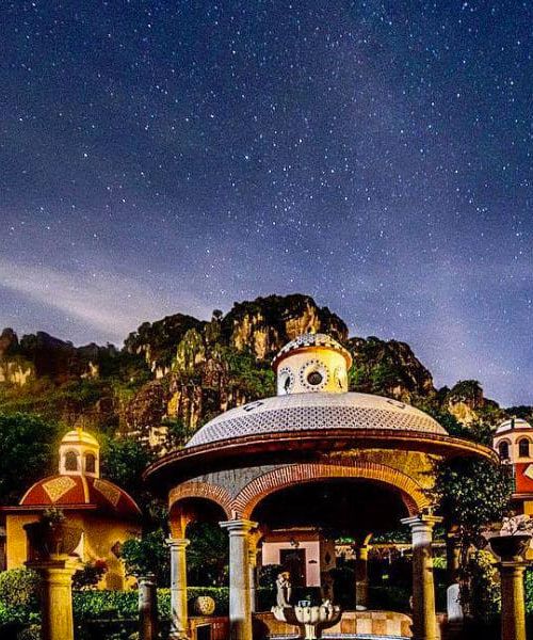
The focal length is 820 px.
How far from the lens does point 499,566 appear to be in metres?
10.5

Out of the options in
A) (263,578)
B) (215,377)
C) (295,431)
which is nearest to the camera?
(295,431)

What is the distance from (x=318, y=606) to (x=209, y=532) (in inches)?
436

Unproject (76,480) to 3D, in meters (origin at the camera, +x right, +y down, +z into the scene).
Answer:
(-6.82, 5.75, 29.39)

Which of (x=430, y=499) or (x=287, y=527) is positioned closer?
(x=430, y=499)

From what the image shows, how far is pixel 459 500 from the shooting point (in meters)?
13.3

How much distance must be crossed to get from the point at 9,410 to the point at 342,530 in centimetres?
5865

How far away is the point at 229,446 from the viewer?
1309 centimetres

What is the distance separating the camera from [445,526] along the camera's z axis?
14312 mm

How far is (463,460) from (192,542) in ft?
42.5

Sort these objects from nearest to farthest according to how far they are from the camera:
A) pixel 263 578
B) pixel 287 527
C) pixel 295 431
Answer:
pixel 295 431, pixel 287 527, pixel 263 578

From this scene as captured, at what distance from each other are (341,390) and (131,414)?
55945 millimetres

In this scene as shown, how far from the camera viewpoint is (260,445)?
1289 cm

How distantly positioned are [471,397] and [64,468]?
41387mm

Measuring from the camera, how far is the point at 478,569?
14.1 metres

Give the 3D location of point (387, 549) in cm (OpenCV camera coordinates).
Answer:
(538, 1021, 3647)

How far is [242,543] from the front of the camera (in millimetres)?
13320

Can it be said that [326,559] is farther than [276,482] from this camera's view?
Yes

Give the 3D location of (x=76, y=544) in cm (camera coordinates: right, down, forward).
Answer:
(-194, 229, 837)

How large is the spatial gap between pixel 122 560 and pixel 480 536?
17377 mm

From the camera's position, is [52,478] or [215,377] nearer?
[52,478]

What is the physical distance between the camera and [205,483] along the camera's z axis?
1391 cm

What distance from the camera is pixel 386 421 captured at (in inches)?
541
